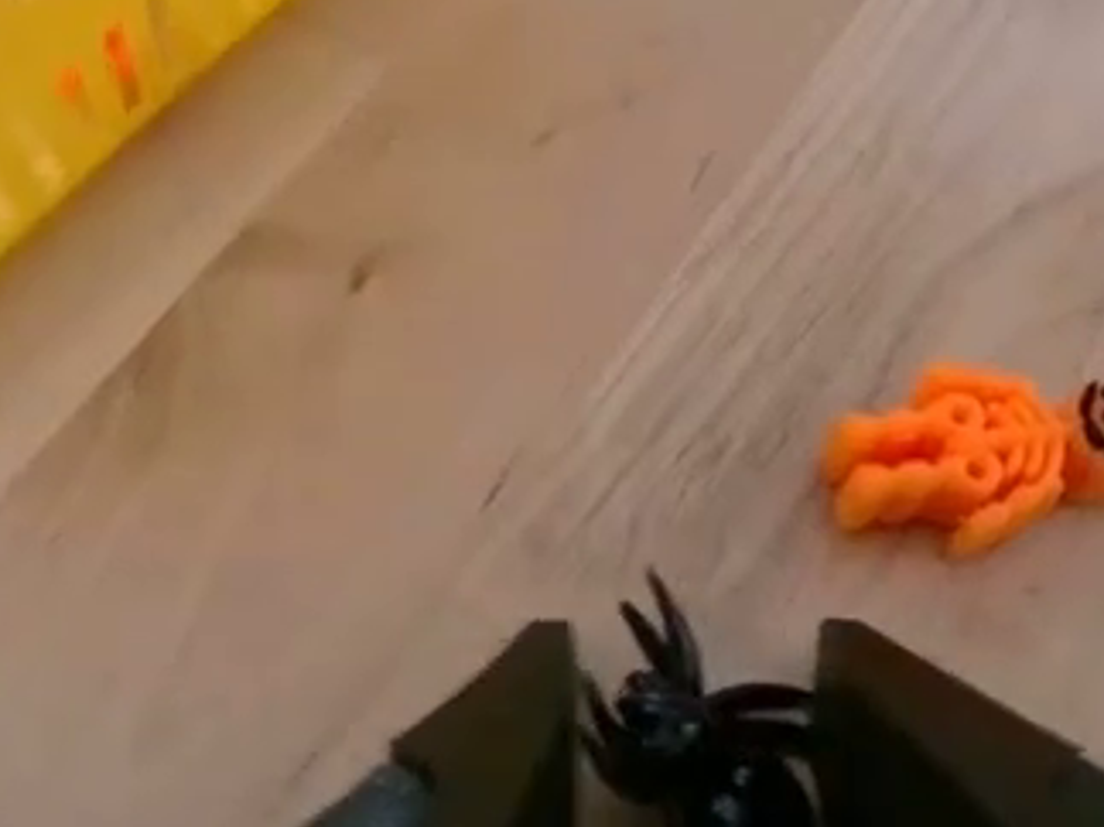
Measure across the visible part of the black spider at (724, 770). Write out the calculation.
True size ≈ 1.5 cm
Edge pixels: (667, 822), (810, 695)
Apparent size = √((810 - 667)² + (822 - 695)²) = 191 px
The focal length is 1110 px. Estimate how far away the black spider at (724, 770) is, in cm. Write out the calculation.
Depth = focal length × true size / apparent size = 1110 × 1.5 / 191 = 8.7 cm
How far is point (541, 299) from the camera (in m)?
0.102
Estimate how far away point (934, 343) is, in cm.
10.1
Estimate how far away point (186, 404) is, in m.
0.097
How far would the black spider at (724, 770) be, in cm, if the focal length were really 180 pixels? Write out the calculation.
Depth = focal length × true size / apparent size = 180 × 1.5 / 191 = 1.4 cm
